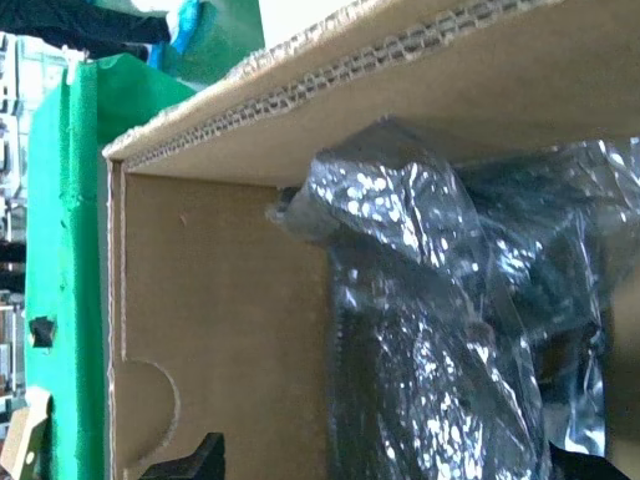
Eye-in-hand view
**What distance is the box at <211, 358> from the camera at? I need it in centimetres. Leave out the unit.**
23.7

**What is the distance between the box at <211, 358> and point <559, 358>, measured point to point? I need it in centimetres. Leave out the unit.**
15.9

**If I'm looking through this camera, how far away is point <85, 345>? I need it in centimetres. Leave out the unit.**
93.2

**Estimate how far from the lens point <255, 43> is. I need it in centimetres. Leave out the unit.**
179.6

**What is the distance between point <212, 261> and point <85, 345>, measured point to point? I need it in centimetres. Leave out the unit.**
81.8

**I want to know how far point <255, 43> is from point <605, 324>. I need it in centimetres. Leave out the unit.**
179.8

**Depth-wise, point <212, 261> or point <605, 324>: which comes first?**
point <605, 324>

